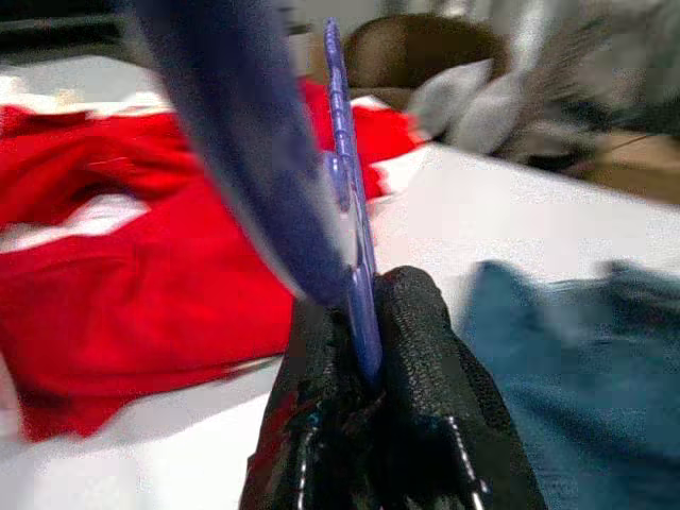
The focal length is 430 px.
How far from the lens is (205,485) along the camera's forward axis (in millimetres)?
194

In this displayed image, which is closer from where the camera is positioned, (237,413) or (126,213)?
(237,413)

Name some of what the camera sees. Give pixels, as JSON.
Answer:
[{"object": "thin purple bar", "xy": [351, 235]}]

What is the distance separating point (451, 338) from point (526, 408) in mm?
207

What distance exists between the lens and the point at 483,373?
64 mm

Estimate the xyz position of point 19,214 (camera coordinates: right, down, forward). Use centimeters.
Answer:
(-22.9, -2.7, 30.5)

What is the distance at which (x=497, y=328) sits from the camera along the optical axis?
0.305m

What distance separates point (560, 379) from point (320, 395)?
9.46 inches

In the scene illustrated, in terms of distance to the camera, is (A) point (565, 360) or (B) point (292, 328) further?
(A) point (565, 360)

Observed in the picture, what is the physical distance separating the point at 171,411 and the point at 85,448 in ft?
0.128

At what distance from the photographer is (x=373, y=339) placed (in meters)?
0.068

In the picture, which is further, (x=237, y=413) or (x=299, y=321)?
(x=237, y=413)

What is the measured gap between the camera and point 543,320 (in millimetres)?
310

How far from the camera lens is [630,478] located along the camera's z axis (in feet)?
0.685

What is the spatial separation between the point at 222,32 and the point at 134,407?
21.7 cm

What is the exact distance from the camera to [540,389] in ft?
0.816

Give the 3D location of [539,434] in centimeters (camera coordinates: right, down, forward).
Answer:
(10.7, 9.8, 23.1)

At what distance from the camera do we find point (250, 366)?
9.68 inches
